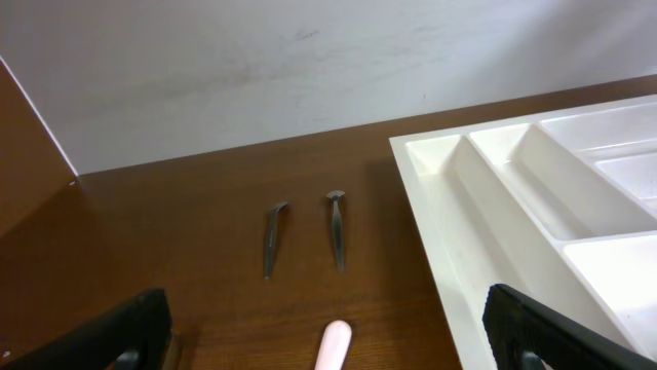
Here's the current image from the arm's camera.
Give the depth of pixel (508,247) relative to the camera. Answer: 30.0 centimeters
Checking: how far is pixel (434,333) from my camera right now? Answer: 25.3 centimeters
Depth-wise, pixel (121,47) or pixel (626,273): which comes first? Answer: pixel (626,273)
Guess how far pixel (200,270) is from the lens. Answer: 36.1 centimeters
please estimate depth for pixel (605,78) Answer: 57.1 centimeters
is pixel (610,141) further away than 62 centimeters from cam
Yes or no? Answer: no
